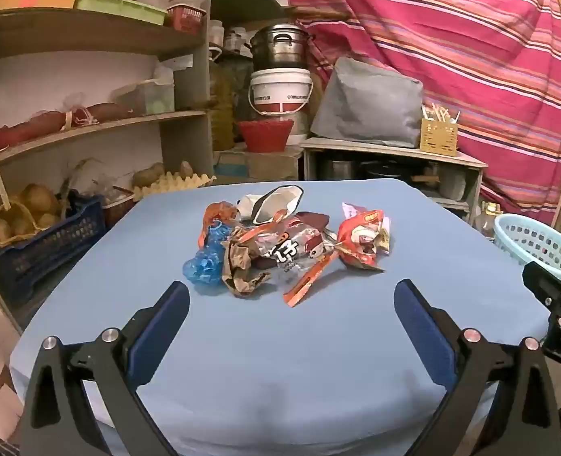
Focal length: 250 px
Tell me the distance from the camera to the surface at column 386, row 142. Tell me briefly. That's 35.1 inches.
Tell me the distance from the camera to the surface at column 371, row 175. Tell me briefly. That's 37.5 inches.
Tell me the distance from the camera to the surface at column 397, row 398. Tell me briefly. That's 5.7 inches.
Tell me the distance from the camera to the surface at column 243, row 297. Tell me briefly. That's 10.7 inches.
